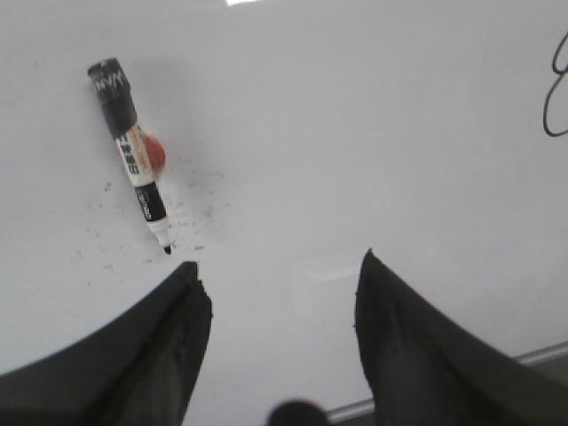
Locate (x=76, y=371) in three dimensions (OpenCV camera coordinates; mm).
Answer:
(-32, 28, 68)

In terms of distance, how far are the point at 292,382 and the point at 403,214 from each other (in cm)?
19.0

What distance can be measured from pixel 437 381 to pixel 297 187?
0.264m

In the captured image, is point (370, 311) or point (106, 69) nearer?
point (370, 311)

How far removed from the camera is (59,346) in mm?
349

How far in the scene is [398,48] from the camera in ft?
1.013

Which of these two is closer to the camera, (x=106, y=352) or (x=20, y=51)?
(x=106, y=352)

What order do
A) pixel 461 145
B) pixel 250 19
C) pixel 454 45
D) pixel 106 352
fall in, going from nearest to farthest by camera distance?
pixel 106 352, pixel 250 19, pixel 454 45, pixel 461 145

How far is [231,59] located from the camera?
29.1 centimetres

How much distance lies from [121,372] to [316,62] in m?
0.267

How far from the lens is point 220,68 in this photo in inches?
11.52

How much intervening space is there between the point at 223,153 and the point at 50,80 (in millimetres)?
118

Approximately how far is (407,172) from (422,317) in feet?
0.896

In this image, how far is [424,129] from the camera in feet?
1.104

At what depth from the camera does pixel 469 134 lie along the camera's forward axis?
345 millimetres

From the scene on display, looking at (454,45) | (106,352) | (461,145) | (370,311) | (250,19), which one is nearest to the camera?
(106,352)

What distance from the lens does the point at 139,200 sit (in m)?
0.291

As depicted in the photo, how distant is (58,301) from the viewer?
33.5 cm

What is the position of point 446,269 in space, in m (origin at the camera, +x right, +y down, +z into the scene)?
(0.144, 0.068, 0.389)

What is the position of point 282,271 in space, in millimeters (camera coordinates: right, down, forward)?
(-2, 65, 361)

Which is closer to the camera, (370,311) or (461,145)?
(370,311)

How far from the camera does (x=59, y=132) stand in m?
0.290

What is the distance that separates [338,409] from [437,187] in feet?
0.800
